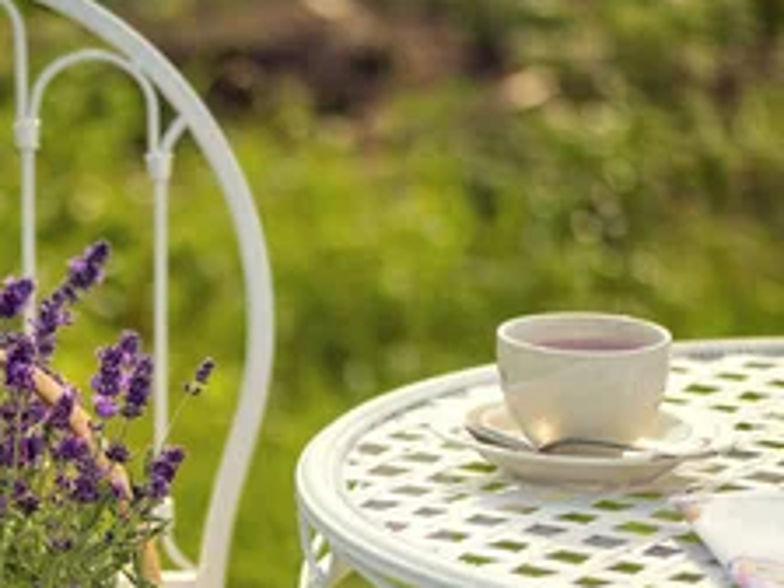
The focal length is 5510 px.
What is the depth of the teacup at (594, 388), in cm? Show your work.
Edges: (497, 370), (669, 370)
True span: about 13.9 cm
Apparent span = 669 - 497 = 172 px
Distance from the camera = focal length * true span / apparent span = 5510 * 13.9 / 172 = 445.3 cm
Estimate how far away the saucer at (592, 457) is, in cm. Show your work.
Edges: (465, 429), (720, 448)
True span: about 20.6 cm
Apparent span = sqrt((720 - 465)^2 + (448 - 429)^2) = 256 px
Distance from the camera = focal length * true span / apparent span = 5510 * 20.6 / 256 = 443.4 cm
